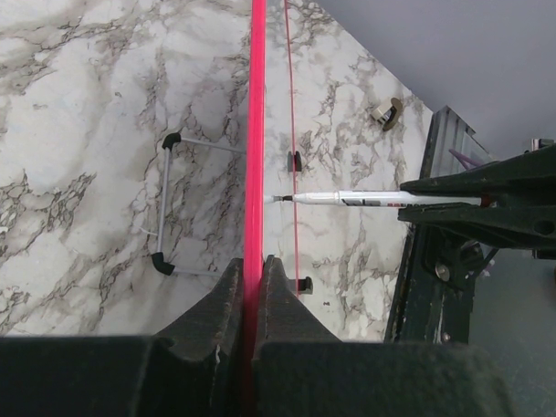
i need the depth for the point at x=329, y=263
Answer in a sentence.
It's roughly 0.488m from the lens.

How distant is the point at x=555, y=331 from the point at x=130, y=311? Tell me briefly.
Roughly 0.739m.

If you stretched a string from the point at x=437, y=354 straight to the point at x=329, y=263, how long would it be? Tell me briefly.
Approximately 0.461m.

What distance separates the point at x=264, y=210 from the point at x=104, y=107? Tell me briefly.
About 0.204m.

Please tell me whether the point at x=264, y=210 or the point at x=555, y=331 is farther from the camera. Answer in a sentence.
The point at x=555, y=331 is the farther one.

